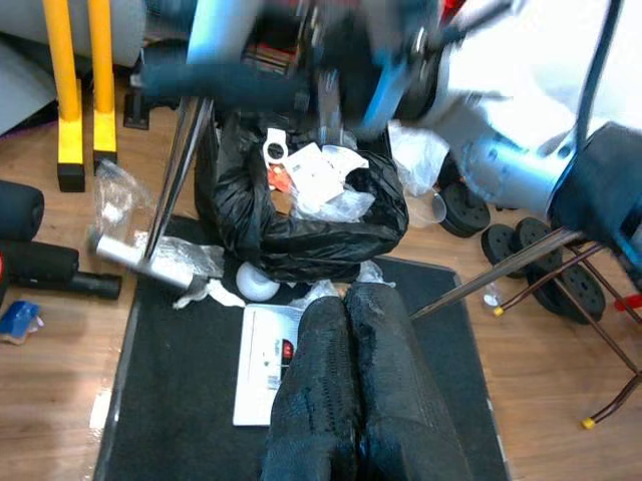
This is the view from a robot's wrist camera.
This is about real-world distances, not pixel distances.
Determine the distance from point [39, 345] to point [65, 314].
roughly 6.4 centimetres
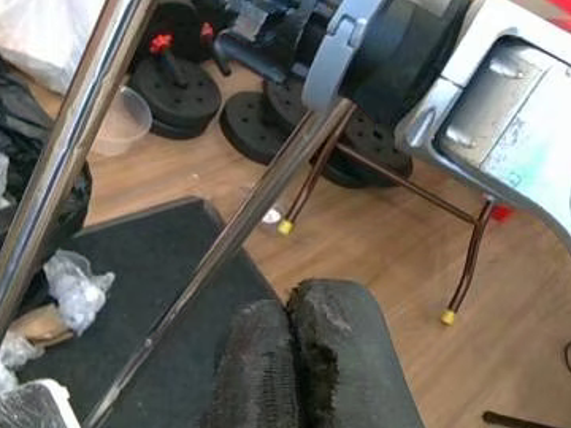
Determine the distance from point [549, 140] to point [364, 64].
roughly 6.4 centimetres
